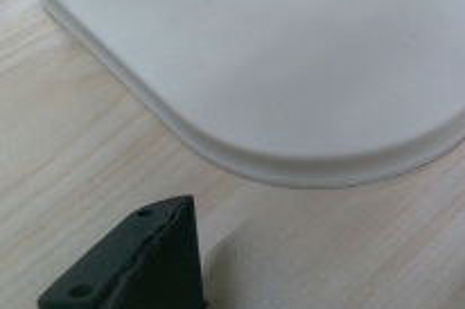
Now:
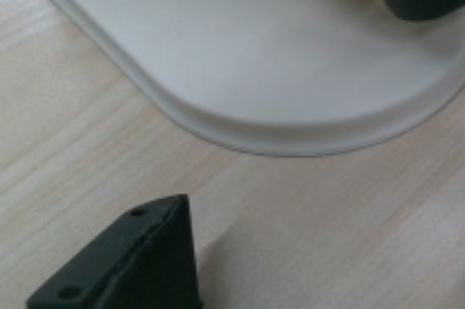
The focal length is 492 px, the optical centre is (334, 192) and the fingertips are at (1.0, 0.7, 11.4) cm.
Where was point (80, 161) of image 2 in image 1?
[85, 184]
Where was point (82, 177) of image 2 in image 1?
[88, 200]
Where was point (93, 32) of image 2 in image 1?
[96, 51]
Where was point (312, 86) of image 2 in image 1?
[325, 118]
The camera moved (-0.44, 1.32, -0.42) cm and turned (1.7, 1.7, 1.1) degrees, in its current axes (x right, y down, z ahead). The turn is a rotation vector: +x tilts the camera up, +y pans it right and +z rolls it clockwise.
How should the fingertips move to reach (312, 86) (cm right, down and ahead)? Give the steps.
In image 1: (325, 118)
Lens distortion: small
With the camera's turn undone = (325, 118) rotated by (-1.7, -1.7, -1.1) degrees = (309, 133)
Parallax in y = 133 − 86 = 47 px
Pixels from centre = 133 − 192 = -59 px
Depth = (focal length × move down − pixels from centre × move ahead) ÷ parallax = (492 × 1.32 − (-59) × (-0.42)) ÷ 47 = (649.44 − 24.78) ÷ 47 = 624.66 ÷ 47 = 13.3 cm
Right of the camera = (x − centre x) × depth ÷ focal length = (312 − 334) × 13.3 ÷ 492 = -0.6 cm
Down from the camera = (y − centre y) × depth ÷ focal length = (86 − 192) × 13.3 ÷ 492 = -2.9 cm
Offset = (right, down, depth) − fingertips = (-0.6, -2.9, 13.3) − (1.0, 0.7, 11.4) = (-1.6, -3.6, 1.9) cm
Between the fingers? no
